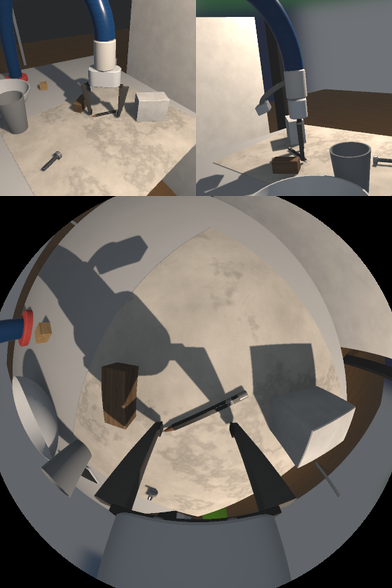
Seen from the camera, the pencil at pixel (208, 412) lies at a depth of 137 mm.
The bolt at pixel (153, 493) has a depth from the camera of 195 mm.
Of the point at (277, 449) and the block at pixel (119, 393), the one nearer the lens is the block at pixel (119, 393).
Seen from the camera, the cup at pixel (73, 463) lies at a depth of 131 mm.
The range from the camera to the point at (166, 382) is 136 mm.
